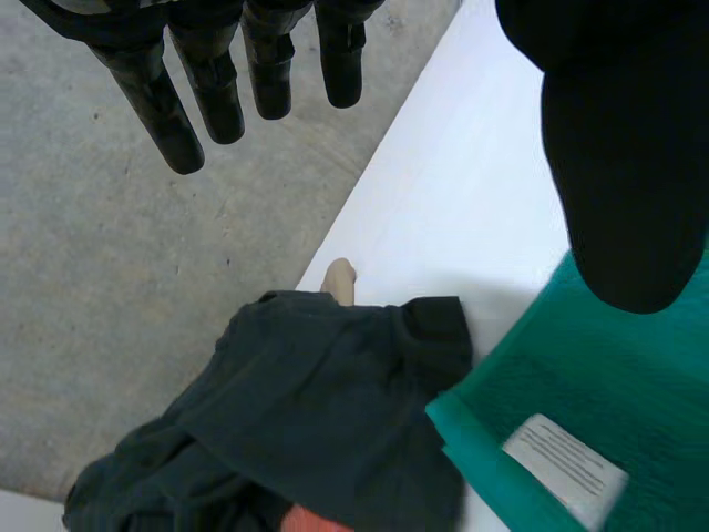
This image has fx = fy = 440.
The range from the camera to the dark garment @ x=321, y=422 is 25.5 centimeters.
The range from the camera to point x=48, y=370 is 51.6 centimeters.
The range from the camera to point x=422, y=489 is 21.8 centimeters.
